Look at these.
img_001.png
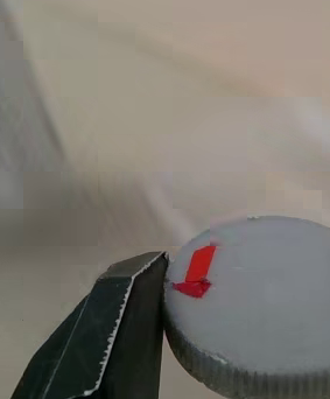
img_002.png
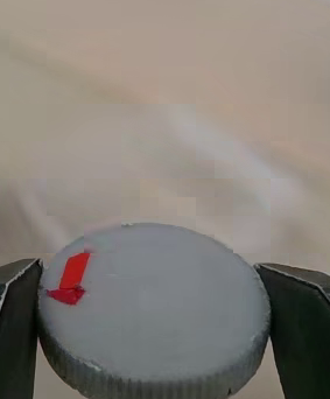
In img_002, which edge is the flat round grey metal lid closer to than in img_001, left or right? Left.
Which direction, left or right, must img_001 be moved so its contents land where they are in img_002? Left.
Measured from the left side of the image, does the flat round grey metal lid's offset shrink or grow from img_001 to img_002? Shrink.
